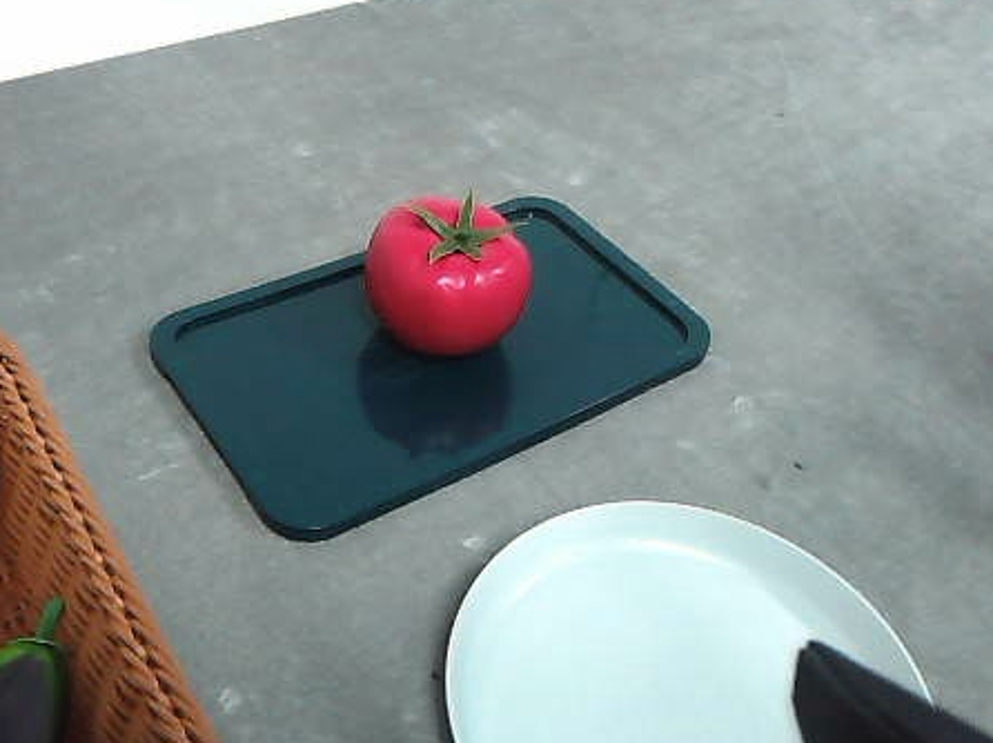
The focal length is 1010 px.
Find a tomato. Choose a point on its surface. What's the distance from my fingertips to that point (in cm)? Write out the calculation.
Where the fingertips would meet: pixel (434, 675), depth: about 12.3 cm
Tomato: pixel (448, 274), depth: about 48.0 cm
Forward = object depth - fingertip depth = 48.0 - 12.3 = 35.7 cm
Right of the fingertips: about 1.0 cm
Down from the fingertips: about -10.5 cm
Distance = sqrt(forward^2 + right^2 + down^2) = sqrt(35.7^2 + 1.0^2 + (-10.5)^2) = 37.2 cm
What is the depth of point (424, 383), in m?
0.510
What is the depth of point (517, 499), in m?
0.467
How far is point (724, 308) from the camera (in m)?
0.576
